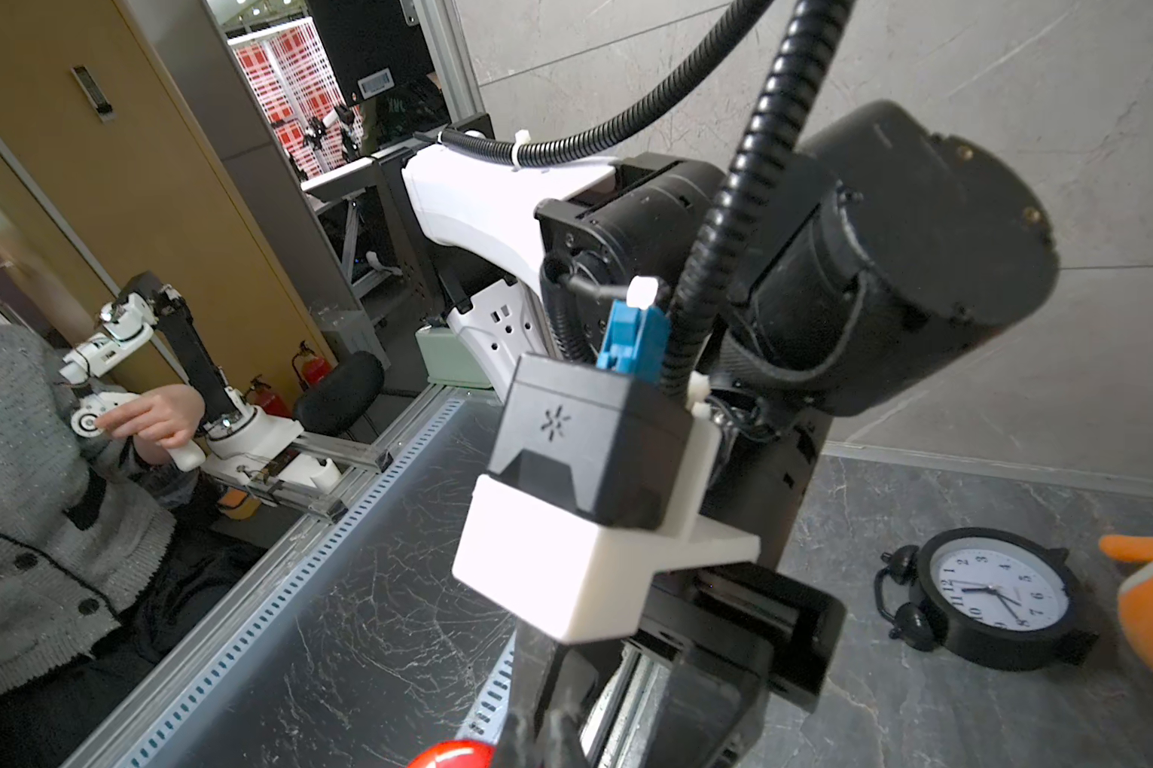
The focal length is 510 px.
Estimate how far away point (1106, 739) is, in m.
0.355
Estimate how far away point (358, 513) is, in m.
0.771
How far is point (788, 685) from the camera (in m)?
0.146
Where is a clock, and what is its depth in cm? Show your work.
Pixel: (993, 589)
Endpoints: (972, 661), (1005, 532)
Apparent span = sqrt((1005 - 972)^2 + (661 - 532)^2) = 133 px
Real span: about 11.0 cm
Depth = focal length * real span / apparent span = 510 * 11.0 / 133 = 42.2 cm
